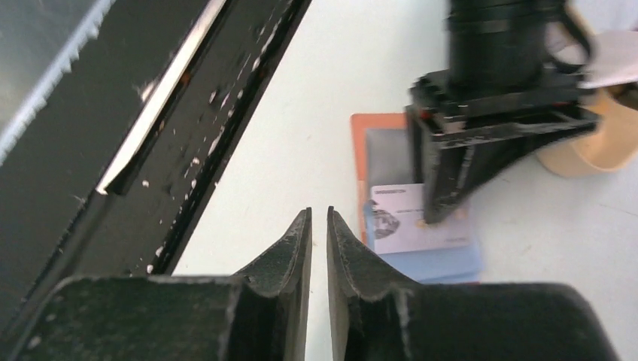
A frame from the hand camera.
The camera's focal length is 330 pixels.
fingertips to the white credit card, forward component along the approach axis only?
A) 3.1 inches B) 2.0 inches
B) 2.0 inches
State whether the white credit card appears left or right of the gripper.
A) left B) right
B) right
